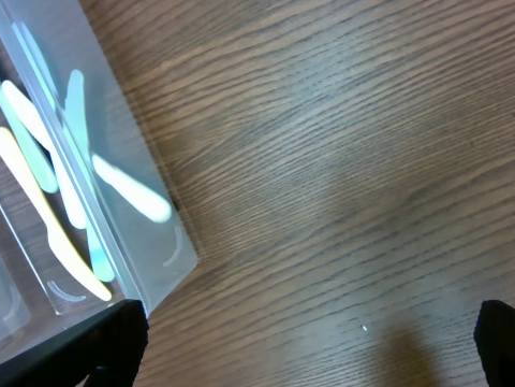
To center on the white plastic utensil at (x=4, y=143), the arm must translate left.
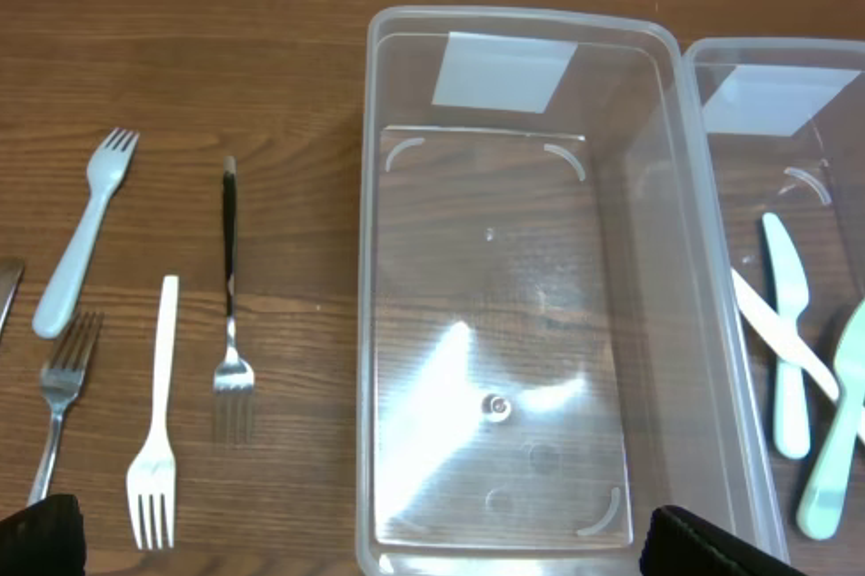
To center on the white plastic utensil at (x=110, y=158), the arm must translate left.
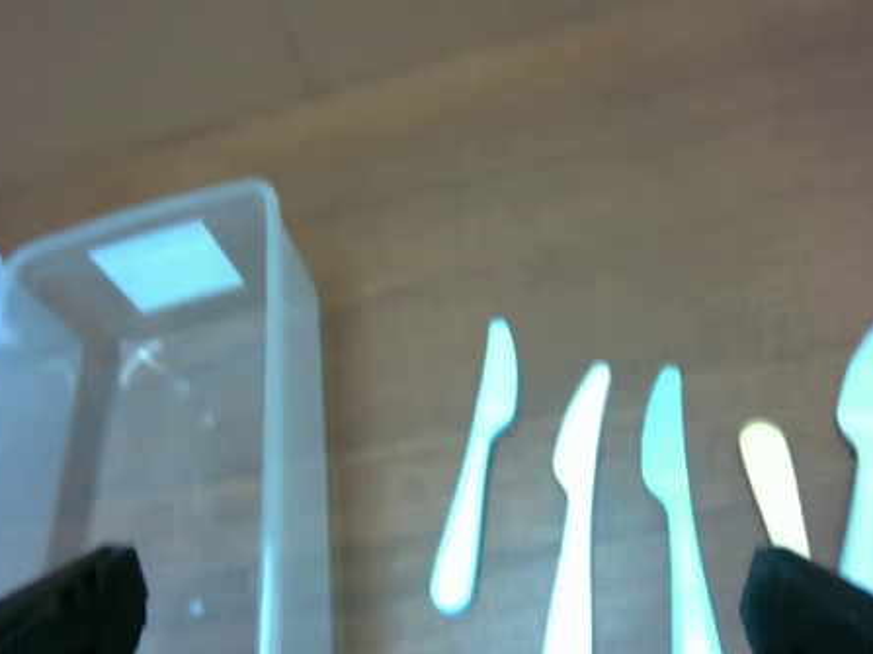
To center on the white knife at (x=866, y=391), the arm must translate right.
